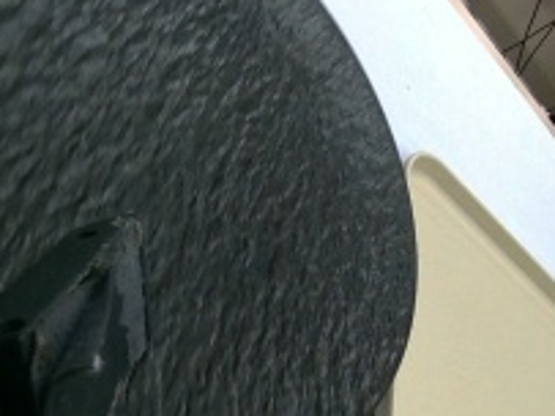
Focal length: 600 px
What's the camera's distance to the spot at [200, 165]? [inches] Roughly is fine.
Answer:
8 in, roughly.
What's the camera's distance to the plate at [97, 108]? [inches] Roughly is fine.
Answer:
7 in, roughly.
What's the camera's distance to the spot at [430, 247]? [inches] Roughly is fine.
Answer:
12 in, roughly.
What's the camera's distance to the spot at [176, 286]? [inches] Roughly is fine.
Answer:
7 in, roughly.
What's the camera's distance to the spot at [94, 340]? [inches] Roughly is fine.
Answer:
3 in, roughly.
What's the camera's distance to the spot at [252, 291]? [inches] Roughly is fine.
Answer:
7 in, roughly.
